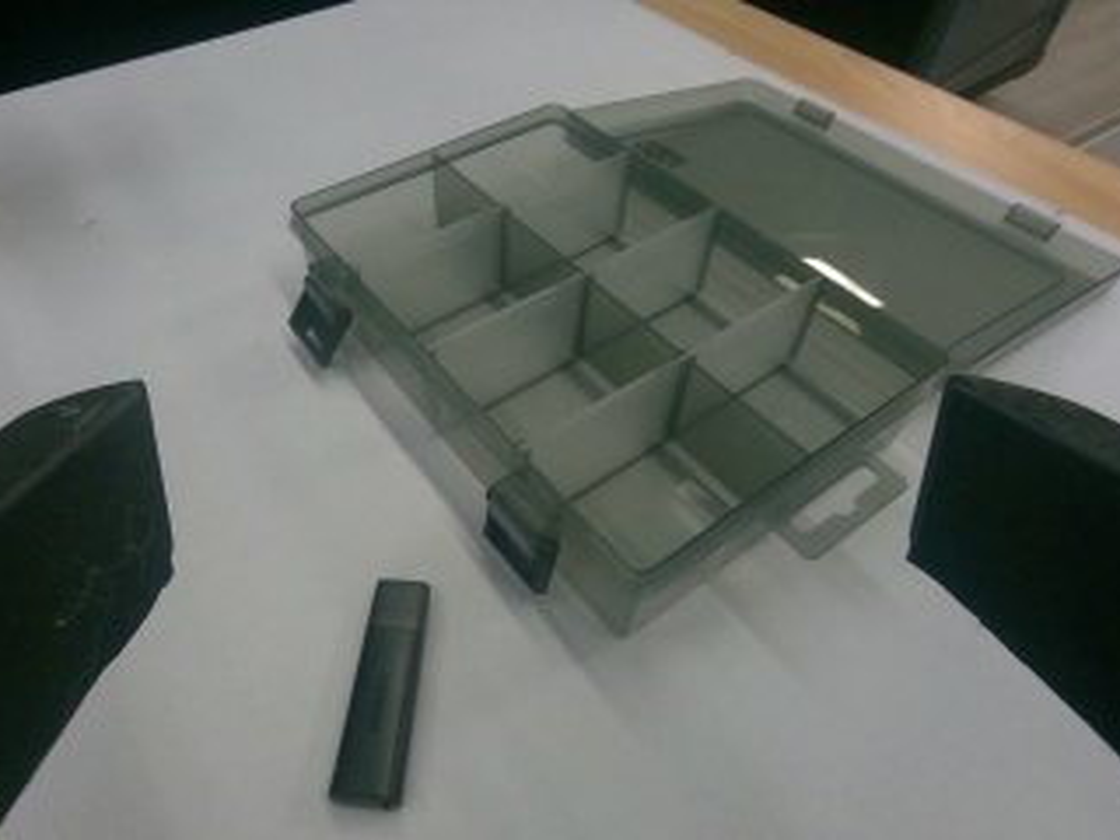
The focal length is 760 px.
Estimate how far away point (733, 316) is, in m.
0.299
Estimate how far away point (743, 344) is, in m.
0.249
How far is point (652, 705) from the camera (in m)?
0.204
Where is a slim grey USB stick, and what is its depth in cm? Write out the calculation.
Location: (379, 708)
Edges: (355, 689), (414, 697)
Size in the image = sqrt((414 - 355)**2 + (697 - 689)**2) = 60 px
True size ~ 1.6 cm
Distance from the camera = focal length * true size / size in the image = 760 * 1.6 / 60 = 20.3 cm
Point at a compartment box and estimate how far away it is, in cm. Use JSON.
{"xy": [663, 288], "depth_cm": 28.9}
